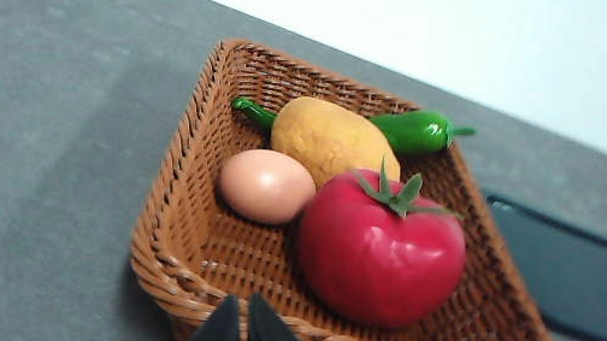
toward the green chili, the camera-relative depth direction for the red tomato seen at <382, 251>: farther
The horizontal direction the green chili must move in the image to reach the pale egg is left.
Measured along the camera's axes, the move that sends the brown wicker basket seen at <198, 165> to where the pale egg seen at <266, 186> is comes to 3.8 cm to the right, 1.1 cm down and 2.1 cm forward.
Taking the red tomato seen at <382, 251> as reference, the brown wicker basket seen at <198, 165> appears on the left side in the photo.
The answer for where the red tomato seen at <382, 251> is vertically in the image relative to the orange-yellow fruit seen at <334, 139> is down.
